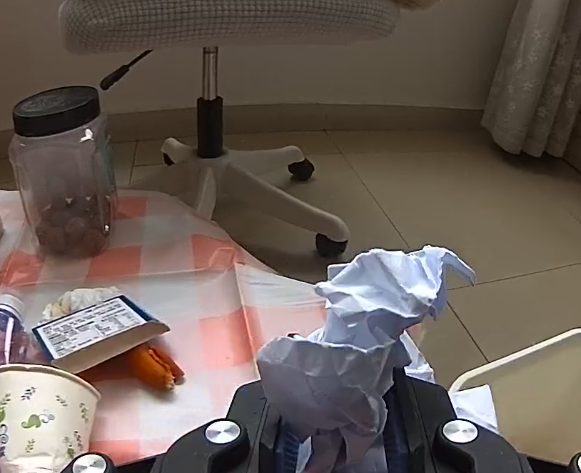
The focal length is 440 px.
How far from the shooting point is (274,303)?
1.281 feet

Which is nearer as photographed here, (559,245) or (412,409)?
(412,409)

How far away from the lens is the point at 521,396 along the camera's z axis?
0.38 meters

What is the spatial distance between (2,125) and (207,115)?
80.4 cm

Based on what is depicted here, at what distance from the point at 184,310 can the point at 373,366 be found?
0.32 m

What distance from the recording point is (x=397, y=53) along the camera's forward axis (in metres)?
1.31

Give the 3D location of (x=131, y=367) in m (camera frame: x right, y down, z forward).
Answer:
(-0.126, 0.101, 0.319)

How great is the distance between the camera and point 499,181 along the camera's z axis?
47.89 inches

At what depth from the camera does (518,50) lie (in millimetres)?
1154

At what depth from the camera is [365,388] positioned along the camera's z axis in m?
0.08

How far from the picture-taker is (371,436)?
8.7 cm

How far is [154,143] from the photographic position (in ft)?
4.12

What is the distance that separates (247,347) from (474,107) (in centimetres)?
143.2

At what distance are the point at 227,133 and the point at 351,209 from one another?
0.52 meters

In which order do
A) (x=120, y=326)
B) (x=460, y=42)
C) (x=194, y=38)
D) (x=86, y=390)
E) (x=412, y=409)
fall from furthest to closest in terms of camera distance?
(x=460, y=42) → (x=194, y=38) → (x=120, y=326) → (x=86, y=390) → (x=412, y=409)

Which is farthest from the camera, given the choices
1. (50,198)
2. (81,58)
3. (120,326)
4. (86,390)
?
(81,58)

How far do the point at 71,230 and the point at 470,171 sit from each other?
3.755 feet

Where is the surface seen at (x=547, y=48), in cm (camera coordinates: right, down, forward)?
(75.9, -57.7, 107.4)

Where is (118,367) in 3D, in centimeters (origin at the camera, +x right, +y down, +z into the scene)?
(-13.9, 10.3, 32.2)

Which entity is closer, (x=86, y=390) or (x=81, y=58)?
(x=86, y=390)

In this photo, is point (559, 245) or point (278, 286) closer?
point (278, 286)

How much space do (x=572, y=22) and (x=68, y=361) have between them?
1.45m

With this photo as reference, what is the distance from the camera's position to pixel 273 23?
1.556 feet
